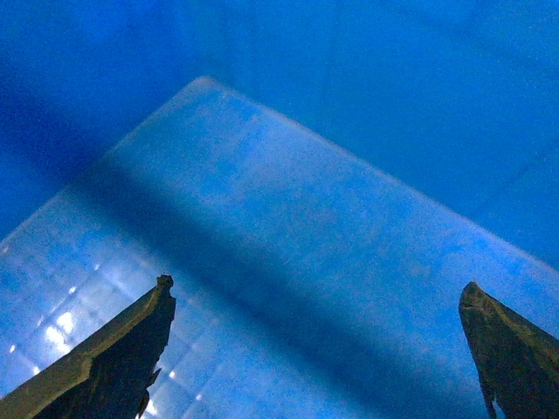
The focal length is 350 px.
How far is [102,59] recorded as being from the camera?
0.241m

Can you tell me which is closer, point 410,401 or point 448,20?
point 448,20

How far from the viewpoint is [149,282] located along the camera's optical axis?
241 millimetres

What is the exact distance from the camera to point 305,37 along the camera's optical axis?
22.6cm

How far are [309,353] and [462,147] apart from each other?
16.2cm

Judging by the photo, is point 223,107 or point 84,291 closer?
point 84,291

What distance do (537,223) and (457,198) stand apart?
0.050 meters

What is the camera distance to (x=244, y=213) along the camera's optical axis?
267mm

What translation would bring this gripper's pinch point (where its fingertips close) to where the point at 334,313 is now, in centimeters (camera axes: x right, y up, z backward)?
(2.3, -4.0, -13.5)

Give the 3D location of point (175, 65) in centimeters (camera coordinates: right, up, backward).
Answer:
(-9.3, 13.0, -29.4)

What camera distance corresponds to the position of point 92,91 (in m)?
0.247

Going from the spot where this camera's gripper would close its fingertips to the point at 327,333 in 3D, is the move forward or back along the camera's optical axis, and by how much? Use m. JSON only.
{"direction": "forward", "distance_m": 0.129}

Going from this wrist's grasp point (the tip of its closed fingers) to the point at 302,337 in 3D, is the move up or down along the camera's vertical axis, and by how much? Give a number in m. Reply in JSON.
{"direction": "down", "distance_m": 0.054}

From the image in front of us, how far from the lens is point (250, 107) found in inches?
12.12

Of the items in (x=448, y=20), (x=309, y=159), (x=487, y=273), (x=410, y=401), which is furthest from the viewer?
(x=309, y=159)

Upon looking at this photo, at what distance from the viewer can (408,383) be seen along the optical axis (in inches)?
8.58

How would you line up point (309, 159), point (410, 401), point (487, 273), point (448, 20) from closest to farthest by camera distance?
point (448, 20) → point (410, 401) → point (487, 273) → point (309, 159)

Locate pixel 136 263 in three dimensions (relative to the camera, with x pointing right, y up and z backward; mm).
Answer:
(-105, -30, -247)

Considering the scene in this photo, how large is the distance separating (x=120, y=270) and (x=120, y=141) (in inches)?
4.45

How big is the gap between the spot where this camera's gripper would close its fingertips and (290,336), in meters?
0.139

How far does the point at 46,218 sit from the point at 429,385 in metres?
0.287

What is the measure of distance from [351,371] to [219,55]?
0.850 feet

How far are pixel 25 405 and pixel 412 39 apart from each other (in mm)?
212

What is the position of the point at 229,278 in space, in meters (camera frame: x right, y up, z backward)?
(-0.040, -0.041, -0.246)

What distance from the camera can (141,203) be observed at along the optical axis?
0.269 m

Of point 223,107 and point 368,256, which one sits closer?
point 368,256

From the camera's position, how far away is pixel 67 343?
0.219 m
